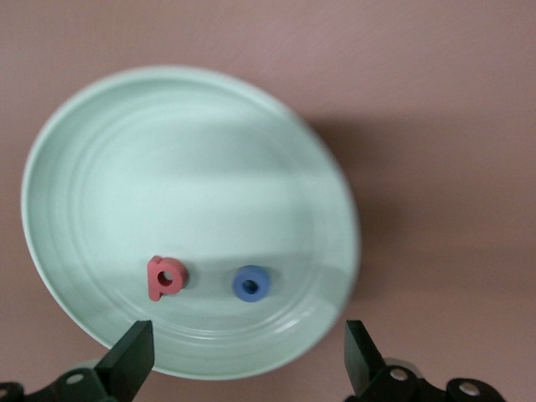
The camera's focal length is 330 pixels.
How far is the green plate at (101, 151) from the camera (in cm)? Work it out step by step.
Actual size ≈ 19.2 cm
Edge pixels: (33, 147), (347, 297)
Size in pixels = √((347 − 33)² + (297 − 147)²) = 348 px
Depth = focal length × actual size / size in pixels = 330 × 19.2 / 348 = 18.2 cm
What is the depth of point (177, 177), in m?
0.196
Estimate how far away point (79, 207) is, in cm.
20.3
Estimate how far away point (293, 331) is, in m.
0.208
